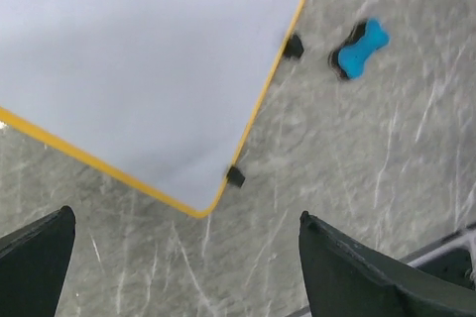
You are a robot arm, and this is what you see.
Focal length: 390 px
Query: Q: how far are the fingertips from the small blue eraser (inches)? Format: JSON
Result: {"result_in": 14.4}
